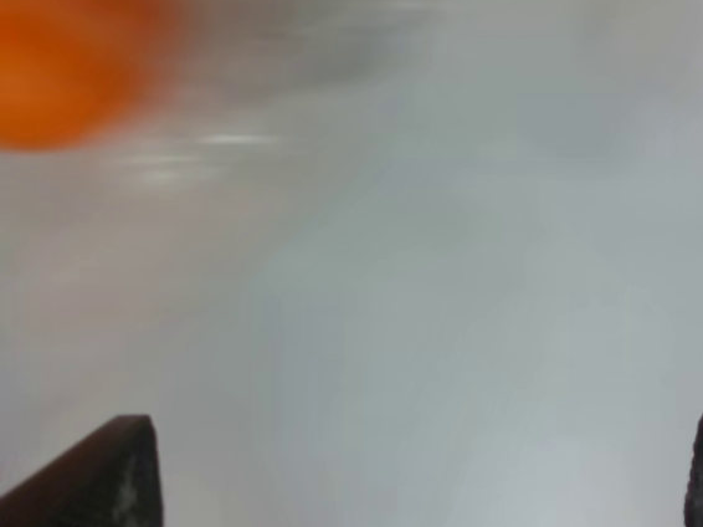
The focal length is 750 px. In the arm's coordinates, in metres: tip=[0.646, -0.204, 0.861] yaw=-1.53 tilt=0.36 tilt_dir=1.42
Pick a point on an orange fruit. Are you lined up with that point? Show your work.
Orange fruit: at (68, 56)
Where the gripper would land: (534, 276)
Gap right in the image ≈ -0.117 m
Gap up in the image ≈ 0.060 m
Image right, in the arm's axes = (cos(yaw), sin(yaw)) = (cos(-1.53), sin(-1.53)) = (0.041, -0.999)
Image up, in the arm's axes = (-sin(yaw), cos(yaw)) = (0.999, 0.041)
Move = gap right × image right + gap up × image up = -0.117 × (0.041, -0.999) + 0.060 × (0.999, 0.041) = (0.055, 0.119) m
Target = tip + move = (0.646, -0.204) + (0.055, 0.119) = (0.701, -0.085) m
Length of the move = √(0.055² + 0.119²) = 0.131 m
Lined up (within 0.02 m)? 0.131 ≥ 0.02, so no
